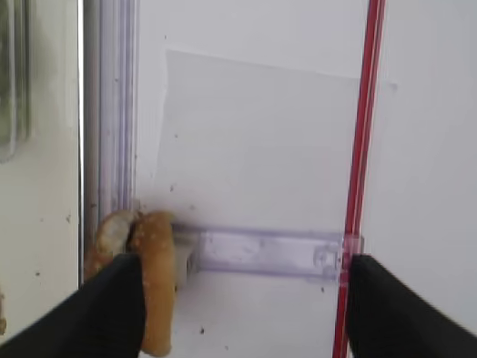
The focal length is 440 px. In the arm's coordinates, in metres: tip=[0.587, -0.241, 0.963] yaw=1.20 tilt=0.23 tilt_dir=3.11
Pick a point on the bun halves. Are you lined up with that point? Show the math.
Bun halves: at (154, 272)
Going straight down, the gripper lands at: (266, 170)
Gap right in the image ~ -0.056 m
Gap up in the image ~ -0.042 m
Image right, in the arm's axes = (cos(yaw), sin(yaw)) = (cos(1.20), sin(1.20)) = (0.362, 0.932)
Image up, in the arm's axes = (-sin(yaw), cos(yaw)) = (-0.932, 0.362)
Move = gap right * image right + gap up * image up = -0.056 * (0.362, 0.932) + (-0.042) * (-0.932, 0.362) = (0.019, -0.067) m
Target = tip + move = (0.587, -0.241) + (0.019, -0.067) = (0.606, -0.308) m
Length of the move = sqrt(0.019**2 + (-0.067)**2) = 0.070 m
Lined up (within 0.02 m)? 0.070 >= 0.02, so no
